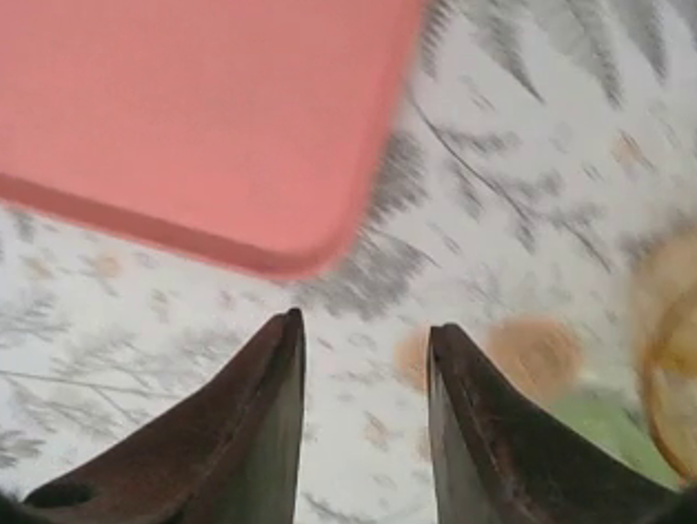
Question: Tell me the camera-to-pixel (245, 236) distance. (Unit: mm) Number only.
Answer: 365

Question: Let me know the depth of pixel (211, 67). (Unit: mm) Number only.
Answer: 348

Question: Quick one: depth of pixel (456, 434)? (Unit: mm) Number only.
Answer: 99

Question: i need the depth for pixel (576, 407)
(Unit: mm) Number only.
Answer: 370

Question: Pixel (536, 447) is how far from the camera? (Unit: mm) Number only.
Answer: 90

